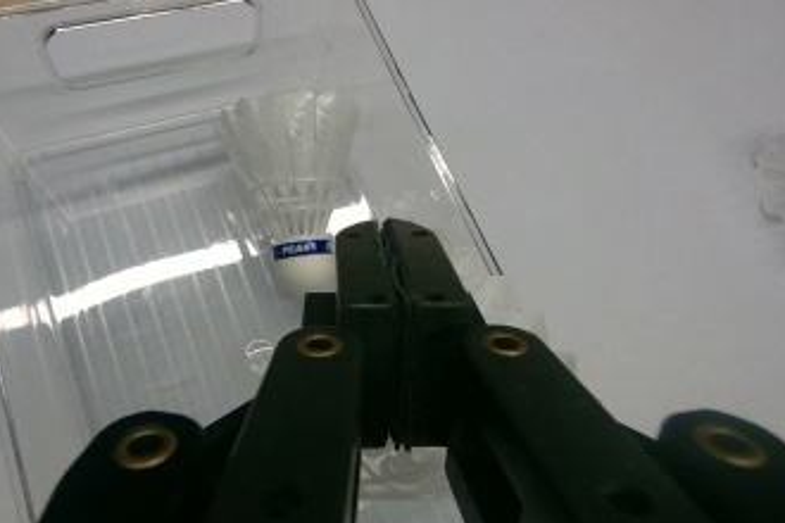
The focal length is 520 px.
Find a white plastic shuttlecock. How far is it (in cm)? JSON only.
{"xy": [286, 131], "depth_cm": 20.2}
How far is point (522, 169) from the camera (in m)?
0.29
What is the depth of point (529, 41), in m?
0.32
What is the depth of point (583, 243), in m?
0.28
